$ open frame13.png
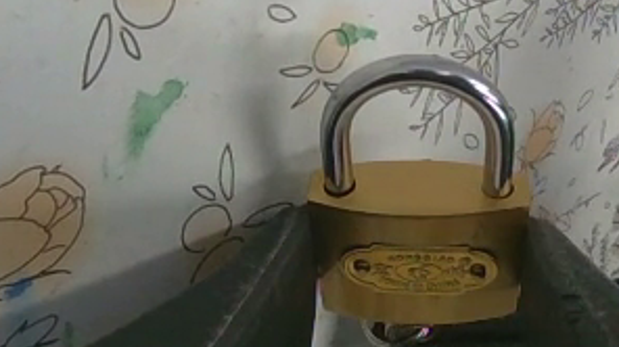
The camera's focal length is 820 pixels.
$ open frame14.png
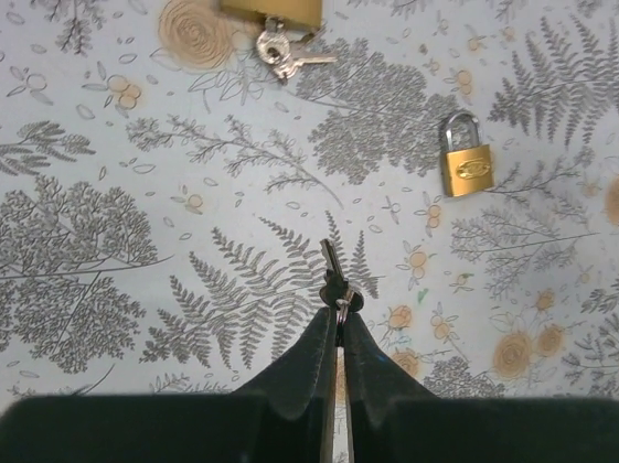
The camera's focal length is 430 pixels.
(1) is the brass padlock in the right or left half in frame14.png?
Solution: right
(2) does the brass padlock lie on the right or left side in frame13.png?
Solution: right
